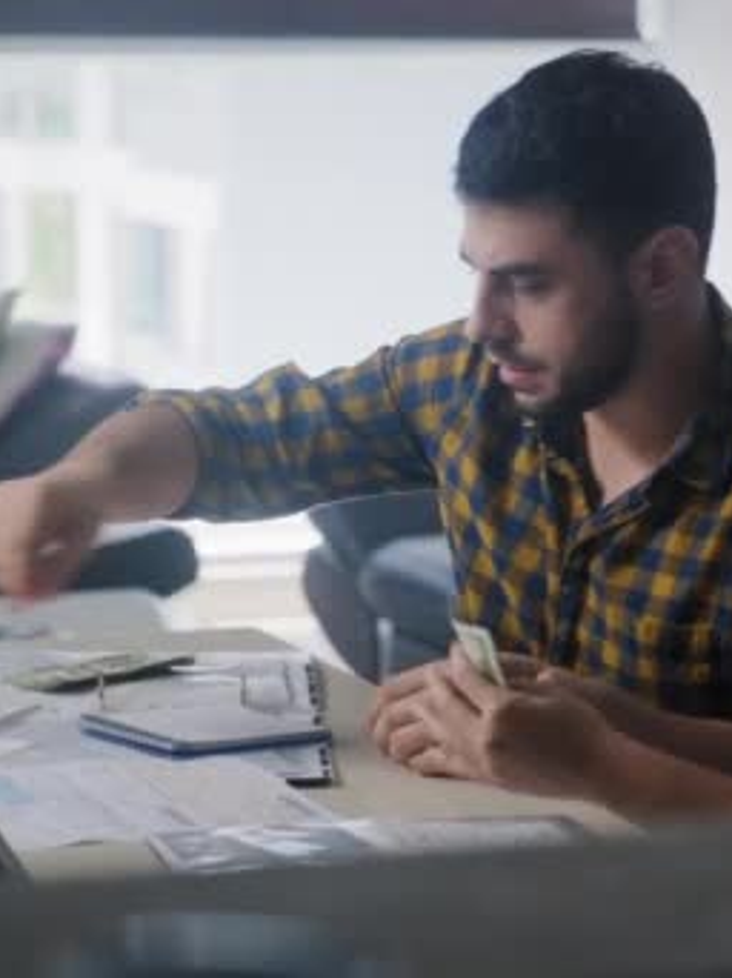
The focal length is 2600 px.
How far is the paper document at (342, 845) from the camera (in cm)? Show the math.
Edge pixels: (156, 853), (574, 821)
Real span ≈ 28.1 cm
Apparent span = √((574 - 156)² + (853 - 821)²) = 419 px
Depth = focal length · real span / apparent span = 2600 · 28.1 / 419 = 174.4 cm
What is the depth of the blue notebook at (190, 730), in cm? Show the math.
Edge pixels: (84, 732), (323, 721)
Real span ≈ 19.1 cm
Apparent span = √((323 - 84)² + (732 - 721)²) = 239 px
Depth = focal length · real span / apparent span = 2600 · 19.1 / 239 = 207.8 cm
